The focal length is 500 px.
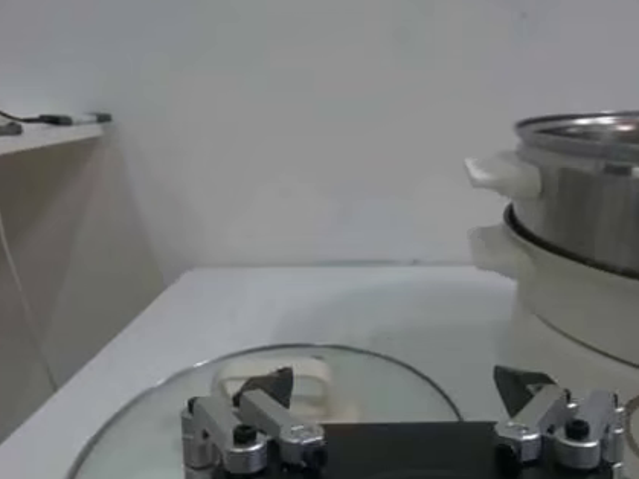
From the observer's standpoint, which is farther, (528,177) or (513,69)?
(513,69)

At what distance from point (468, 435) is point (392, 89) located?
1.812ft

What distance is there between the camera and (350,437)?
168 millimetres

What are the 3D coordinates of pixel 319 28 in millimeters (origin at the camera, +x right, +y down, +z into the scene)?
(2, -264, 640)

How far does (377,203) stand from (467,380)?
0.324m

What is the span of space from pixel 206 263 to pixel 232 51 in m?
0.302

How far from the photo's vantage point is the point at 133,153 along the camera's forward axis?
73.4 cm

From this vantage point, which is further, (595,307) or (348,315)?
(348,315)

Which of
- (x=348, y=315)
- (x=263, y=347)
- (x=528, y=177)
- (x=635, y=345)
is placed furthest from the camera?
(x=348, y=315)

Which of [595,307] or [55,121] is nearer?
[595,307]

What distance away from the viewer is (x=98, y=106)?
2.360ft

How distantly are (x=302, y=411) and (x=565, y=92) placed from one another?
516 mm

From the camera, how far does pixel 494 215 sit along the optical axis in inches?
26.73

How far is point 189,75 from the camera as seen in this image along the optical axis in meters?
0.686

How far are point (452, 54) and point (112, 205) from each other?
0.522 meters

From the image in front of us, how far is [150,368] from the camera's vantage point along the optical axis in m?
0.498

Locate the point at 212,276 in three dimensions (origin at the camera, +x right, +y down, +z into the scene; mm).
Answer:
(-147, 53, 719)

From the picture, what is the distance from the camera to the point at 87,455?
15.05 inches

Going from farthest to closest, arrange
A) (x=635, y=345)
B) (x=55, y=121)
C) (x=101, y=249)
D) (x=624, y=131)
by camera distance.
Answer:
(x=101, y=249) > (x=55, y=121) > (x=624, y=131) > (x=635, y=345)

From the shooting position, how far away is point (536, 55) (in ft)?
1.988

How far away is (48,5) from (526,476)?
774 mm

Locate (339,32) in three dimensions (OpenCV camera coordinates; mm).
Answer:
(26, -258, 637)

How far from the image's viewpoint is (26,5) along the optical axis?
2.265 ft
